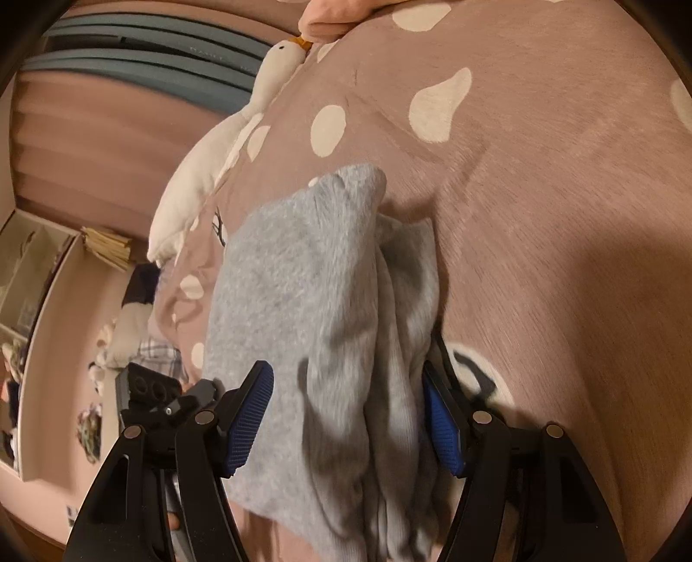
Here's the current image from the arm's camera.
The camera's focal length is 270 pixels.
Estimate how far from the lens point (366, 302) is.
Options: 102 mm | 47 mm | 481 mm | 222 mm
102 mm
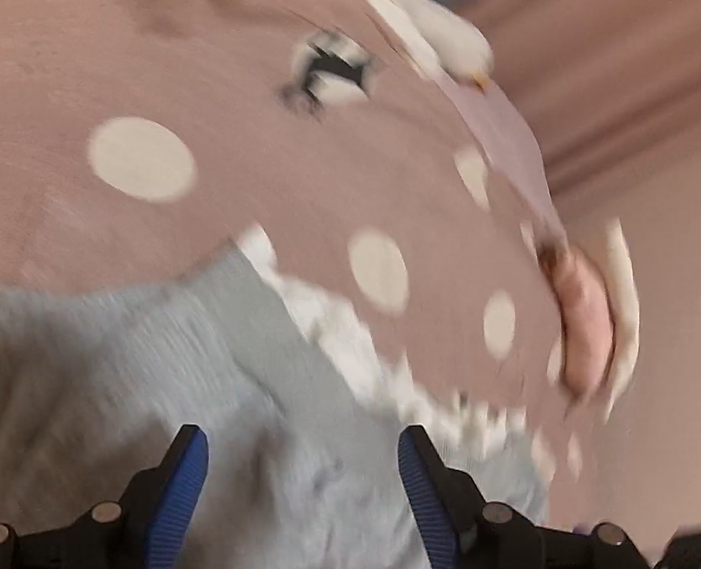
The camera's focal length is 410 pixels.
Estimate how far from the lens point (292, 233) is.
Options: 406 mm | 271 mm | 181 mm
271 mm
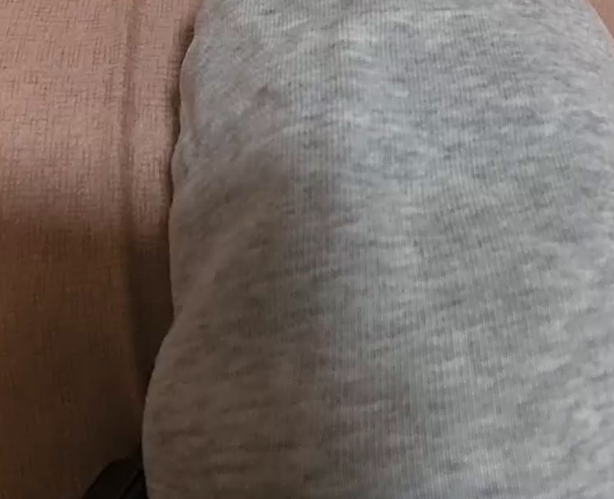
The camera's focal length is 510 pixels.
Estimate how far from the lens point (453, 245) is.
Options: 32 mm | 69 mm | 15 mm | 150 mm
69 mm
